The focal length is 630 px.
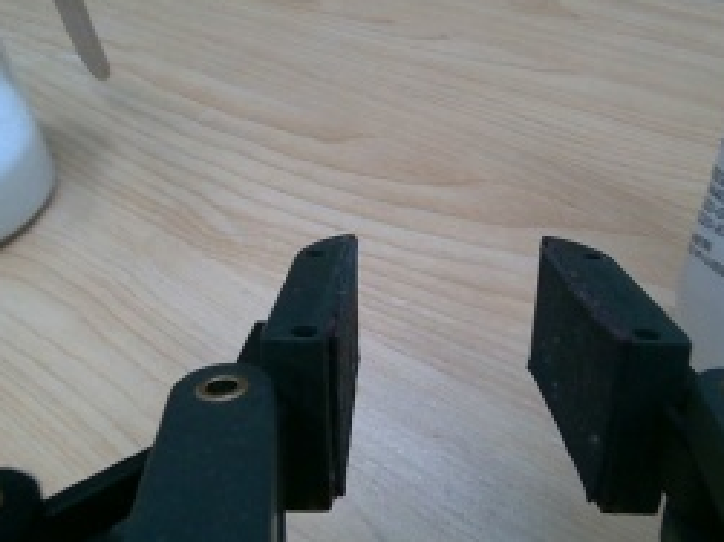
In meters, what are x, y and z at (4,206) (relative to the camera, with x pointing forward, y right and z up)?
(0.201, -0.111, 0.020)

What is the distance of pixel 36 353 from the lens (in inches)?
6.81

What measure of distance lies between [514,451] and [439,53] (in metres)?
0.207

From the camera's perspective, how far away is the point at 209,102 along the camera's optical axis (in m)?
0.266

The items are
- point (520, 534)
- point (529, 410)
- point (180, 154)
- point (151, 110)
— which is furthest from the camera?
point (151, 110)

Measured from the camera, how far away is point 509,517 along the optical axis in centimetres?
13.7

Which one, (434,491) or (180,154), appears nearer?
(434,491)

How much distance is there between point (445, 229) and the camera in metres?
0.206

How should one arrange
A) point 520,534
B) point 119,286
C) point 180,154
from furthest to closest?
point 180,154 → point 119,286 → point 520,534

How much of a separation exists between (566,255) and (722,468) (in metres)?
0.041

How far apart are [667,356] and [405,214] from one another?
0.480 ft

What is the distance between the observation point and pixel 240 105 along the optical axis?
0.264 m

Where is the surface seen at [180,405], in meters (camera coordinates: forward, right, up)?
(0.068, -0.019, -0.014)

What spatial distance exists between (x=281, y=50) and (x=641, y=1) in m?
0.203

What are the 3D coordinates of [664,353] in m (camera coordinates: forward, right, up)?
(0.070, 0.035, -0.009)

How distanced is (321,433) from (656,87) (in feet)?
0.847

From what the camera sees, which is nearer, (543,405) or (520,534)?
(520,534)

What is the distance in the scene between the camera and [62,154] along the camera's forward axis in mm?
241

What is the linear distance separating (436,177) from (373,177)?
0.023 meters

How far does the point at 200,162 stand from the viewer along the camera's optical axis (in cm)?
23.4

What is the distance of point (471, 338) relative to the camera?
173 mm

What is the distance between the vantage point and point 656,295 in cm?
18.3

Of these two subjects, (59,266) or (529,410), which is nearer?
(529,410)
